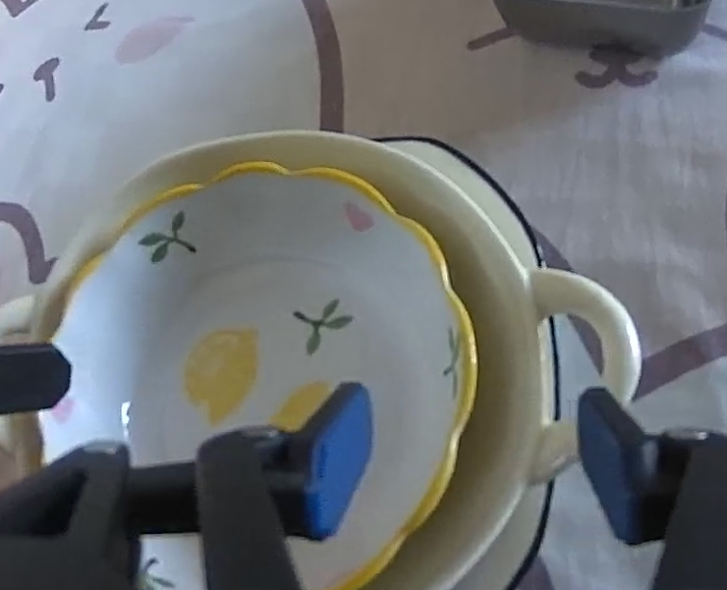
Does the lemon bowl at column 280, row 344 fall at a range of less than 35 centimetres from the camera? yes
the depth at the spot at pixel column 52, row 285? 26 centimetres
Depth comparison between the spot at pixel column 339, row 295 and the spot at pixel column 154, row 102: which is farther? the spot at pixel column 154, row 102
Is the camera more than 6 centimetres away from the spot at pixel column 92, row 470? yes
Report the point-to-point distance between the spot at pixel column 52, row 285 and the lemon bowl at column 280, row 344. 9 centimetres
